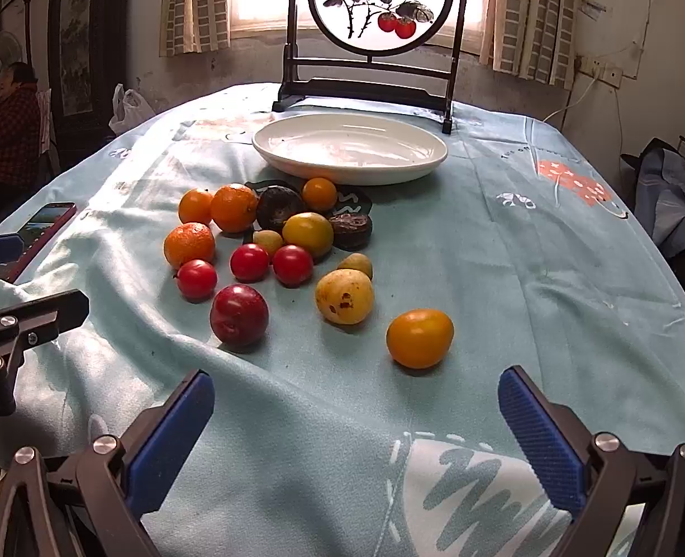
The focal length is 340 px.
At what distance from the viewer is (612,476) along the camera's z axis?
47 mm

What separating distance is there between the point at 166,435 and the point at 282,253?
192 millimetres

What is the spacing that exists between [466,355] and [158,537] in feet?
0.697

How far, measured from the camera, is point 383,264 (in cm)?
28.7

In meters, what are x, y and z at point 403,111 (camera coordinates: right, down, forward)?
(0.130, -0.368, 0.684)

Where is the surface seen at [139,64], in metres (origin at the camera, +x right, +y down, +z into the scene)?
(-1.044, -1.067, 1.262)

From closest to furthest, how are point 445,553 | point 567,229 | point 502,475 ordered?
point 445,553
point 502,475
point 567,229

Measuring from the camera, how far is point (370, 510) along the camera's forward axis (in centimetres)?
12.3

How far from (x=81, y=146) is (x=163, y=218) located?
1.731 m

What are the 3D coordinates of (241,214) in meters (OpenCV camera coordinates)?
(-0.092, -0.058, 0.300)

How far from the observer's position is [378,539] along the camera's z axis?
113mm

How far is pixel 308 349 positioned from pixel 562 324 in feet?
0.641

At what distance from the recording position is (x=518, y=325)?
0.763ft

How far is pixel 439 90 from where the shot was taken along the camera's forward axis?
1122mm

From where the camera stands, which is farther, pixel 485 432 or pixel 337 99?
pixel 337 99

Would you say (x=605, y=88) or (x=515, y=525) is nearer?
(x=515, y=525)

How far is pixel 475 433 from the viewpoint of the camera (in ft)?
0.565

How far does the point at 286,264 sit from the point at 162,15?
1.437 metres

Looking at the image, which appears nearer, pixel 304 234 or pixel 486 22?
pixel 304 234

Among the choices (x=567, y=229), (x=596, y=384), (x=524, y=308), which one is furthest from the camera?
(x=567, y=229)

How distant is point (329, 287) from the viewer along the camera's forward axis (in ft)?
0.735

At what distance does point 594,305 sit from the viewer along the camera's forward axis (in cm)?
23.6

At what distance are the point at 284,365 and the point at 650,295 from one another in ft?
1.217
